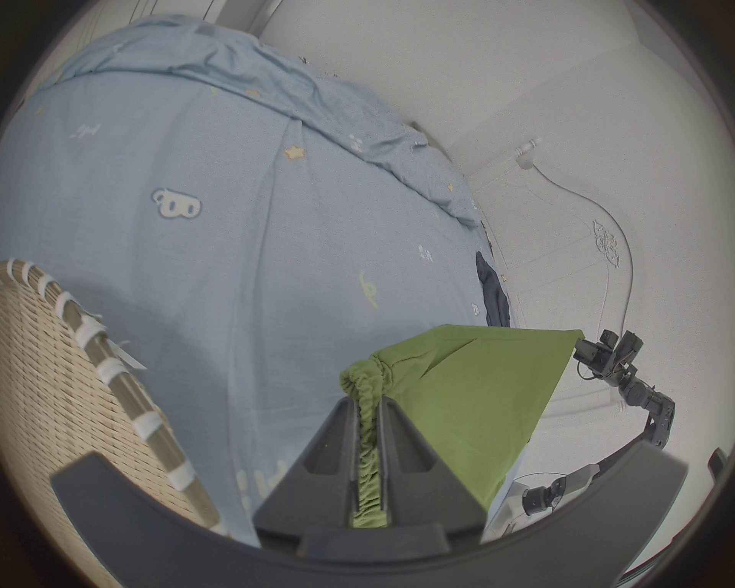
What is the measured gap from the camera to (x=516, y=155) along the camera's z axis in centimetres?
84.2

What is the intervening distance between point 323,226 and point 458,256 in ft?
1.436

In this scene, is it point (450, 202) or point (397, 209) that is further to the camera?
point (450, 202)

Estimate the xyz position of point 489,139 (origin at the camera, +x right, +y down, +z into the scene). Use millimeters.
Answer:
(857, -1090, 1034)

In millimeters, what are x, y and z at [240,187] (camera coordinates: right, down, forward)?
(-140, -118, 181)

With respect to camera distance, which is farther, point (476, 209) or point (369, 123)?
point (476, 209)

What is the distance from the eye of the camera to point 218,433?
0.341 feet

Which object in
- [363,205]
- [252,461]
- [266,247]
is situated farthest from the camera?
[363,205]

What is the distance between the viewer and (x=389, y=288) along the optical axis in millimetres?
285

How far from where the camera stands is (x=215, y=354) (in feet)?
0.410

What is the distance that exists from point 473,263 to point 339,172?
0.515 metres

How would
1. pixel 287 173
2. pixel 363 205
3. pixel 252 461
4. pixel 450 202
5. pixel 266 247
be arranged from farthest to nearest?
pixel 450 202 → pixel 363 205 → pixel 287 173 → pixel 266 247 → pixel 252 461

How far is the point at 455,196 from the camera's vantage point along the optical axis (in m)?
0.603

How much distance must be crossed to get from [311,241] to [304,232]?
0.043ft

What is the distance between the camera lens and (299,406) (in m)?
0.152

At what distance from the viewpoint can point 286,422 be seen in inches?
5.51

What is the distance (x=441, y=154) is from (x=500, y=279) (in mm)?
627

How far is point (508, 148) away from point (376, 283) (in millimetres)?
1424

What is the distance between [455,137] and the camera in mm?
1240

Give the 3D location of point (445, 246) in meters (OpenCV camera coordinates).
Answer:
(0.205, -0.126, 0.494)

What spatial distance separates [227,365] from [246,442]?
0.062 metres

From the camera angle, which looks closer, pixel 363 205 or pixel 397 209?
pixel 363 205

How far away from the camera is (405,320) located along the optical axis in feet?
0.926
